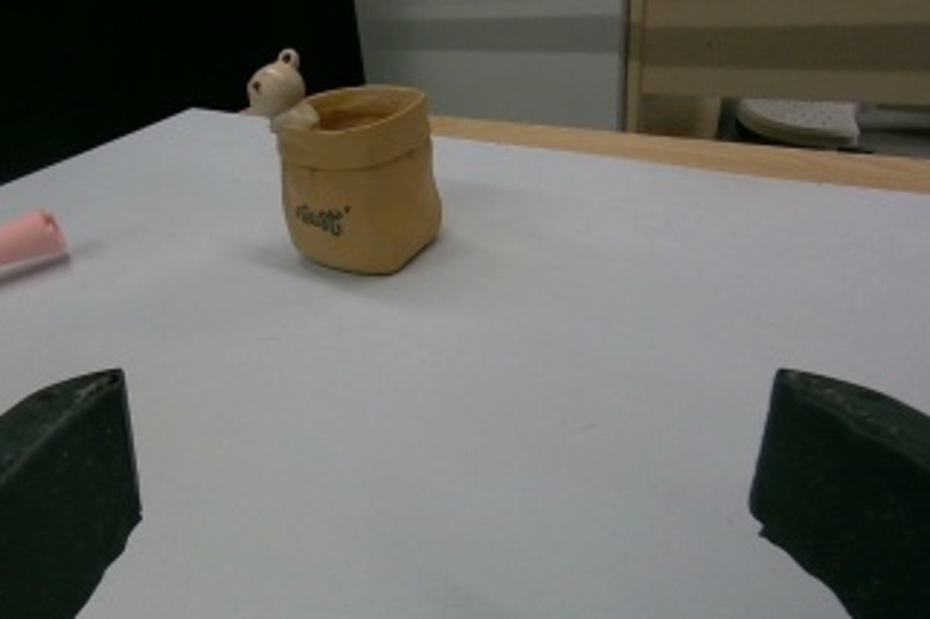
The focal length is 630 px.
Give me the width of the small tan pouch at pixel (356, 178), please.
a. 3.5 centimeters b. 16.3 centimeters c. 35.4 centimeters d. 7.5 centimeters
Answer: d.
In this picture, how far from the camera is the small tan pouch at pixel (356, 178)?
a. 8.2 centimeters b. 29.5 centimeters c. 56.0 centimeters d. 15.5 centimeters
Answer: b.
